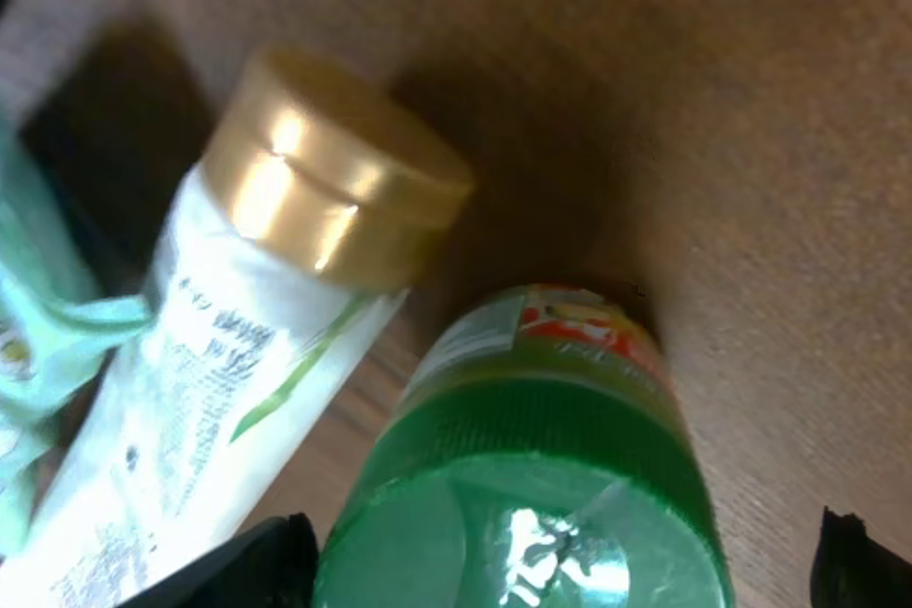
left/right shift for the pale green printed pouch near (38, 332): left 103 mm
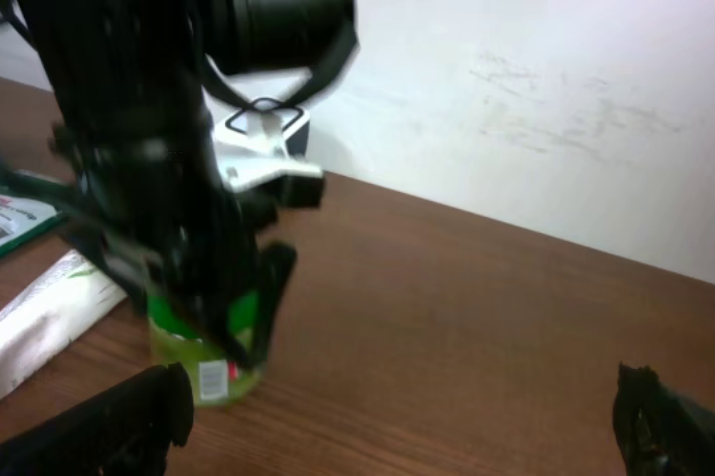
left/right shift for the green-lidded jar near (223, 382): left 98 mm
